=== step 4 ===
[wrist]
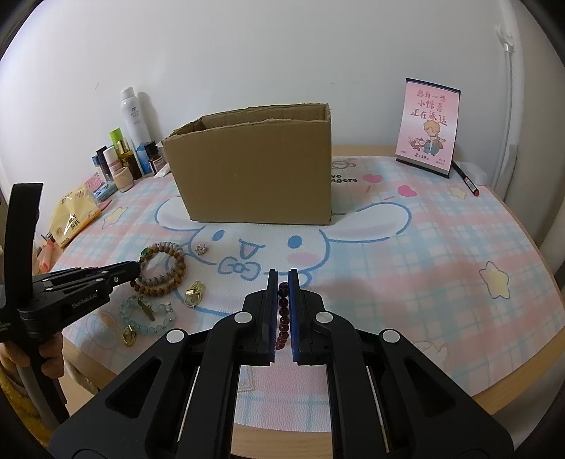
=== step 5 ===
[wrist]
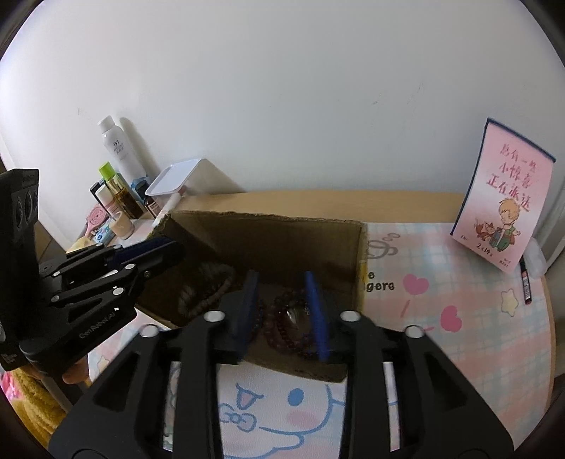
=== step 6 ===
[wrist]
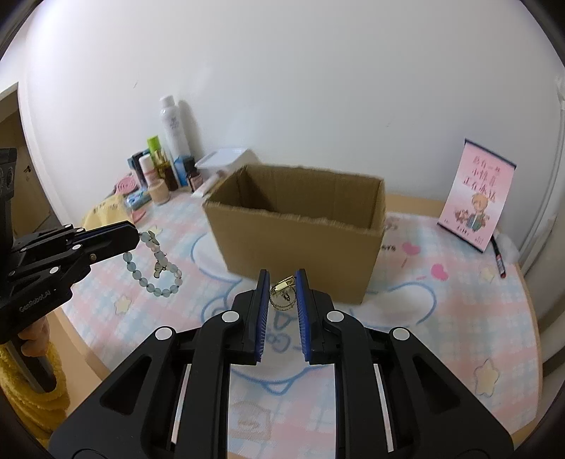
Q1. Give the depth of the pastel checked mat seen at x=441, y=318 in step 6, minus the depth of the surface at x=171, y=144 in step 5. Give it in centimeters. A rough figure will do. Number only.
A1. -17

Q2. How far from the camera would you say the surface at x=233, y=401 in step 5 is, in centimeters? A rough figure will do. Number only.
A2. 16

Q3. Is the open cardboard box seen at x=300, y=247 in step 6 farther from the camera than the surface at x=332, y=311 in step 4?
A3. Yes

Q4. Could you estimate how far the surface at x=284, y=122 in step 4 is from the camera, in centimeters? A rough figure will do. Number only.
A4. 17

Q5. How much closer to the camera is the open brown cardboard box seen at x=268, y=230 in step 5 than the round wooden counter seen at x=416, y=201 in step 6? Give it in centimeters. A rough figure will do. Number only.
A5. 21

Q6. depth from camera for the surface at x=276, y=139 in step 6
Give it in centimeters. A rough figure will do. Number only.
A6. 44

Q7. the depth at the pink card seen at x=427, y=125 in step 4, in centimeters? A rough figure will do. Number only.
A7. 27

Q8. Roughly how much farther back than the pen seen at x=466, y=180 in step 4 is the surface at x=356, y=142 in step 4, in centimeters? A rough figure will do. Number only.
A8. 17

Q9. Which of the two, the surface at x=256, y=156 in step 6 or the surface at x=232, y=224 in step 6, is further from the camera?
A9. surface at x=256, y=156 in step 6

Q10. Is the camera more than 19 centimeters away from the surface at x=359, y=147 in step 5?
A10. Yes

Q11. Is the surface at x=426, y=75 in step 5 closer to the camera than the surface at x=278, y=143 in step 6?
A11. Yes

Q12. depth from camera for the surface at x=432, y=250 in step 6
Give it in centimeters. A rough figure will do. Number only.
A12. 27

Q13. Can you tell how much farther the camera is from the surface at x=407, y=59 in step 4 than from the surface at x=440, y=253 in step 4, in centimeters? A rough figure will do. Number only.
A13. 12

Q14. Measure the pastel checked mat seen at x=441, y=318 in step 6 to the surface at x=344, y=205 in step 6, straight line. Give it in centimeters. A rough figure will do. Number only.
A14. 19

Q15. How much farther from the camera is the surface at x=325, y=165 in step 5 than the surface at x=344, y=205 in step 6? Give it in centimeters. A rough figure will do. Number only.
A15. 7

